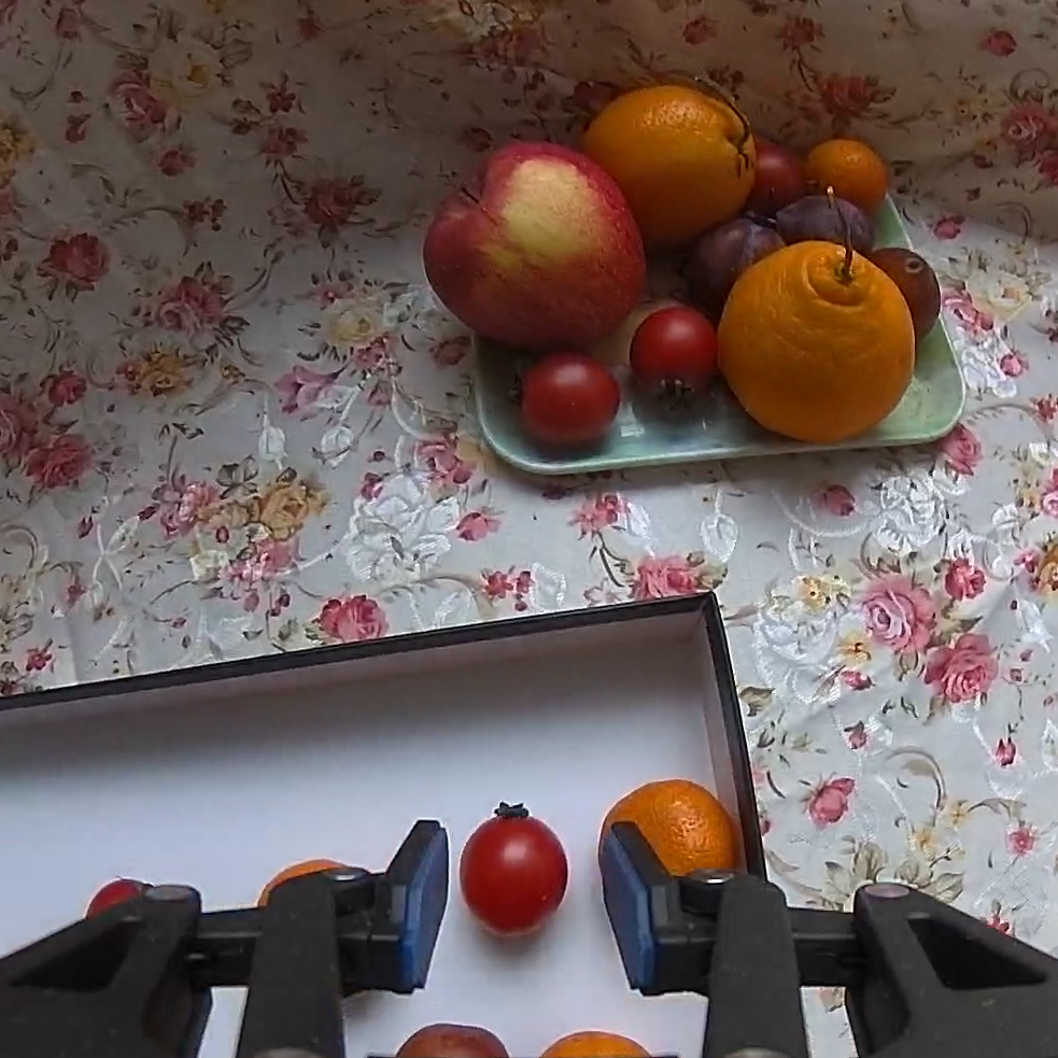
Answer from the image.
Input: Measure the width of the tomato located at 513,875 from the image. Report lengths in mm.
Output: Probably around 33mm.
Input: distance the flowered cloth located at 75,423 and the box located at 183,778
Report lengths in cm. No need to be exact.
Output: About 16cm, straight-line.
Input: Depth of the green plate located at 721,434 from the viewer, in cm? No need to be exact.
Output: The camera is 27cm from the green plate located at 721,434.
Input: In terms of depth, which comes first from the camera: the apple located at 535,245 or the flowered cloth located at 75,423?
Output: That would be the apple.
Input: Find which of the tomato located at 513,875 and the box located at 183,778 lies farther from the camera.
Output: The box is the more distant one.
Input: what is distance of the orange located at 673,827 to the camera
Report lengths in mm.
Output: About 207mm from the camera.
